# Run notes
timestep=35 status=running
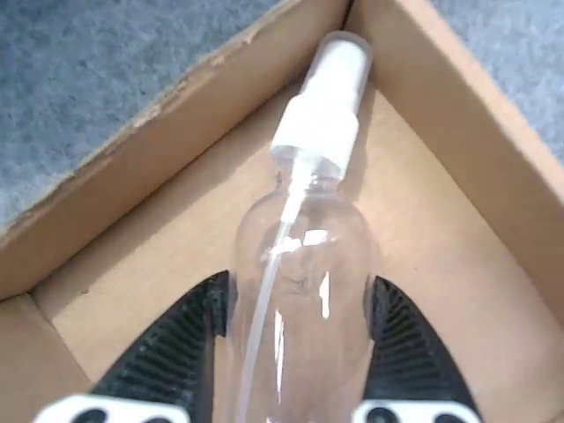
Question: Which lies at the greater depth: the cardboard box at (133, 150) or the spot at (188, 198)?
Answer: the spot at (188, 198)

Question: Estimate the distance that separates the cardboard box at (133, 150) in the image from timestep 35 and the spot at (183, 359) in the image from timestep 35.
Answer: 2.1in

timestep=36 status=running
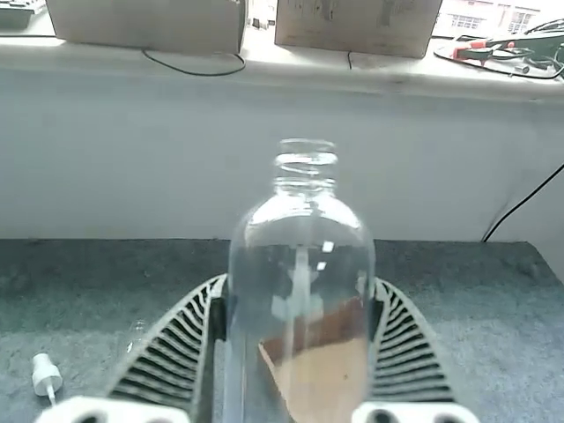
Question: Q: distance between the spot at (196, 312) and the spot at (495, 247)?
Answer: 23.0in

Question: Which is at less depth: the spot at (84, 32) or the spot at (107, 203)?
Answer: the spot at (84, 32)

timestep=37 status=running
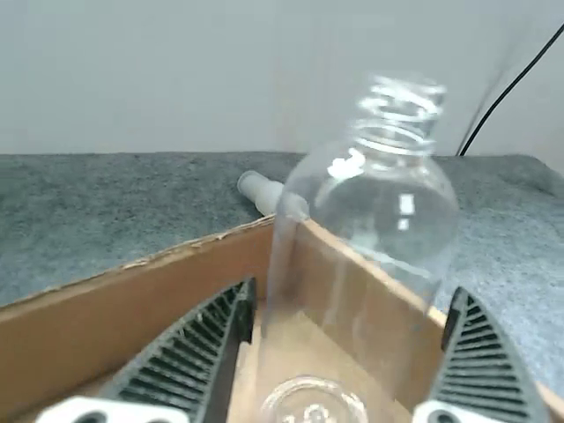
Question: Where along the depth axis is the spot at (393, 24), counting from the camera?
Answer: 11.8in

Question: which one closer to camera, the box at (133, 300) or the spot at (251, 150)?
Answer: the box at (133, 300)

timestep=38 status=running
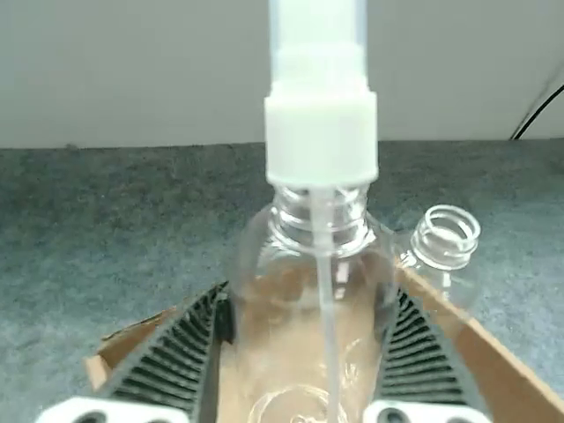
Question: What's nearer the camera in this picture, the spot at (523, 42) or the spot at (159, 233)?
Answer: the spot at (159, 233)

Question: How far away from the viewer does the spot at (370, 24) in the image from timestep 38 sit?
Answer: 12.0in

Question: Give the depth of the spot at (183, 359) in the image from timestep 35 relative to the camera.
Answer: 3.6in

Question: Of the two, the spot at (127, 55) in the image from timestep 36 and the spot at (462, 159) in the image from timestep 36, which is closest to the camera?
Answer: the spot at (127, 55) in the image from timestep 36

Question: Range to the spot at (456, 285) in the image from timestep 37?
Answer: 8.4in

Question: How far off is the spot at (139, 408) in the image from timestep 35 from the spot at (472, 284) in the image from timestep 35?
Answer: 4.3in

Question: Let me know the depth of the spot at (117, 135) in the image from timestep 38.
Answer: 12.8in

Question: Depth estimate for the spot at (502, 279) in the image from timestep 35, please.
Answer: 5.3in

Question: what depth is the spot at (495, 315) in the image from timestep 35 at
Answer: 5.4in

